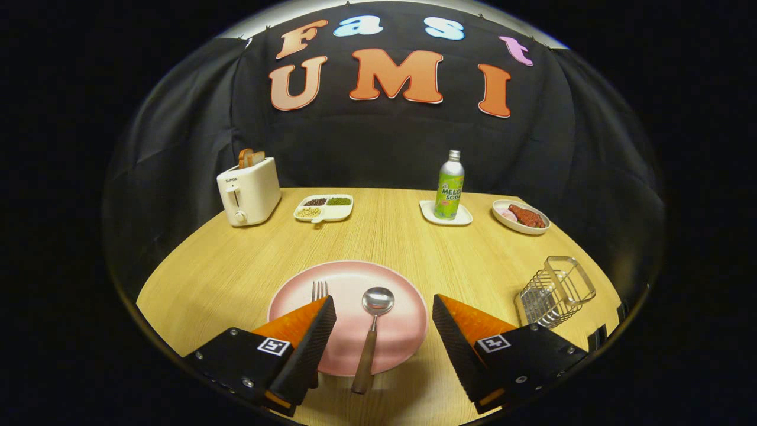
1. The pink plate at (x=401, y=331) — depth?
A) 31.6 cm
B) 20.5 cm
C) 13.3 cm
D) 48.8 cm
B)
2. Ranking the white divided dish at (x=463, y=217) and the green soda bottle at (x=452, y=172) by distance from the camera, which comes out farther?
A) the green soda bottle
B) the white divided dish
B)
